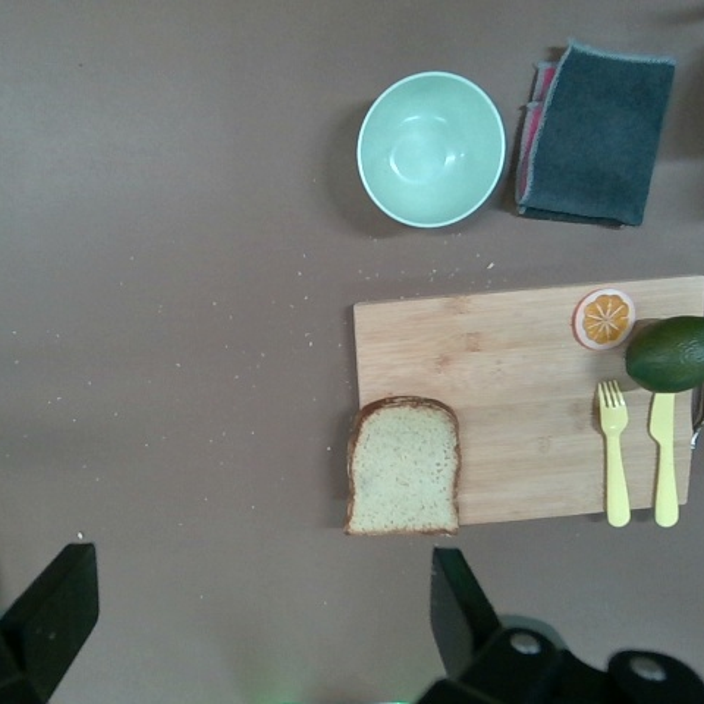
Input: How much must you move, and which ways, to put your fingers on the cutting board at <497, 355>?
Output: 19.6 centimetres right, then 1.5 centimetres up, then 37.8 centimetres forward
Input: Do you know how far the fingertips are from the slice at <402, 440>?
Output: around 39.3 centimetres
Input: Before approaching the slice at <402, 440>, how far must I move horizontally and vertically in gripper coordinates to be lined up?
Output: 10.5 centimetres right, then 6.6 centimetres down
